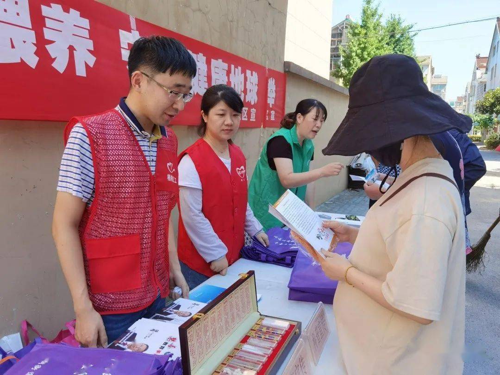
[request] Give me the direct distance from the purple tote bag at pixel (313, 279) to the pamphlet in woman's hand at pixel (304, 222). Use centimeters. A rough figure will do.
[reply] About 23 cm
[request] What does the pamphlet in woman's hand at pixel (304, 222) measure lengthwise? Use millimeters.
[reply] About 226 mm
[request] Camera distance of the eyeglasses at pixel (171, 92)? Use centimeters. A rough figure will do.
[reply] About 135 cm
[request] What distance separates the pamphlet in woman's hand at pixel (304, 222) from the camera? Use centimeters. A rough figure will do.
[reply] About 143 cm
